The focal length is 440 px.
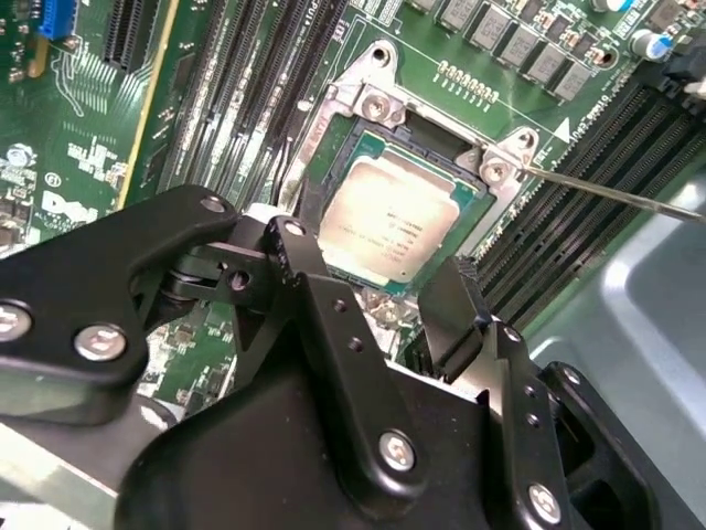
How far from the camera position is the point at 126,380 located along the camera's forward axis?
0.059 meters

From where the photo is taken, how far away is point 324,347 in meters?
0.075

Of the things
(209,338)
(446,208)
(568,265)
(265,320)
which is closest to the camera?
(265,320)

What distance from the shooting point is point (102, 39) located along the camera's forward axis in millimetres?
127

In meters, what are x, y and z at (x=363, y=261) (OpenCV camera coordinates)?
(0.004, -0.001, 0.163)

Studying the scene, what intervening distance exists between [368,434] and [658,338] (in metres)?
0.135

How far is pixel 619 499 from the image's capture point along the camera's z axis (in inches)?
3.47

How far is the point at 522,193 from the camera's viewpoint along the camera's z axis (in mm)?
157

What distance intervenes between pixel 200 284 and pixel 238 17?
7.9 cm

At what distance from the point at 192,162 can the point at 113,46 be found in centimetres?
4.0

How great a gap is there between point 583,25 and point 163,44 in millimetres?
116

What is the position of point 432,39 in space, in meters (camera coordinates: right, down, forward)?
(0.024, -0.066, 0.128)

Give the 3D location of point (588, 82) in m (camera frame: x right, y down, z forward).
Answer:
(0.075, -0.057, 0.136)

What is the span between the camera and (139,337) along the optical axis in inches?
2.53

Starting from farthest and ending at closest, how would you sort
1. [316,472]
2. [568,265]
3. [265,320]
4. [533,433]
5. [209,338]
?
[209,338] → [568,265] → [265,320] → [533,433] → [316,472]

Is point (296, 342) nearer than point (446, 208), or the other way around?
point (296, 342)

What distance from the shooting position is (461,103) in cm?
13.9

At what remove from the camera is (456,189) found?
0.150m

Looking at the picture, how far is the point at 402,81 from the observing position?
5.31 inches

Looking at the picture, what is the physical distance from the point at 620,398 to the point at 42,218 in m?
0.218

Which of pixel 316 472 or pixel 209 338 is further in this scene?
pixel 209 338

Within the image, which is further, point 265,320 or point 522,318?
point 522,318

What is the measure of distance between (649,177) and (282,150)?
0.128m
